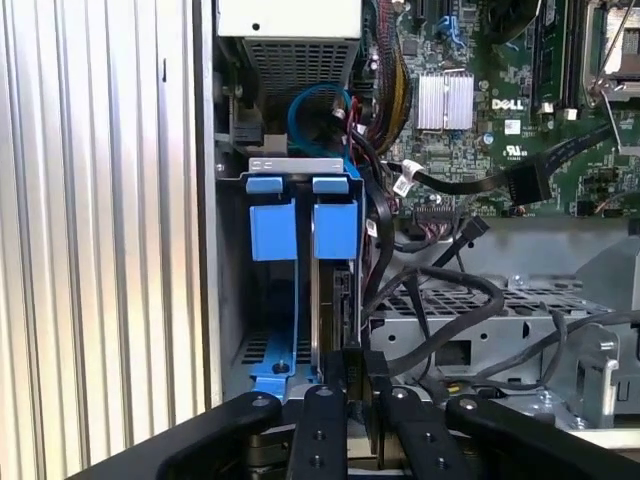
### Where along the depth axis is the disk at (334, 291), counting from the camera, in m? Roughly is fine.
Approximately 0.20 metres

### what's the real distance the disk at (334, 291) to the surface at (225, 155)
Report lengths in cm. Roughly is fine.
Approximately 9 centimetres

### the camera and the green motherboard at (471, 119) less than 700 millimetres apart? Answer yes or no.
Yes

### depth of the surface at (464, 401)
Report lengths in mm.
Approximately 112 millimetres

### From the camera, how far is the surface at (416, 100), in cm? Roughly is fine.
Approximately 31 centimetres

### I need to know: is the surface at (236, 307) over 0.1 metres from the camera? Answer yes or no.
Yes

